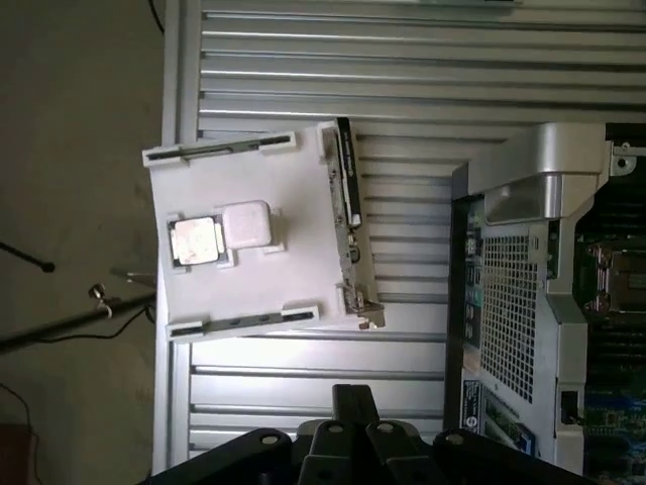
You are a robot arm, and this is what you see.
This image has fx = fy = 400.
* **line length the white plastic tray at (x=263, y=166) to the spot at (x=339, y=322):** 172 millimeters.
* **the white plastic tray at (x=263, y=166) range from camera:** 392 millimeters.
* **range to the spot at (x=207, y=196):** 393 millimeters.
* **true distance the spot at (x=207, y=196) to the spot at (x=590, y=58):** 412 millimeters.
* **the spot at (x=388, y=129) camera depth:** 401 millimeters.
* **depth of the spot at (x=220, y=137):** 405 millimeters.
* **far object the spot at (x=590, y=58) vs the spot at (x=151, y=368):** The spot at (x=151, y=368).
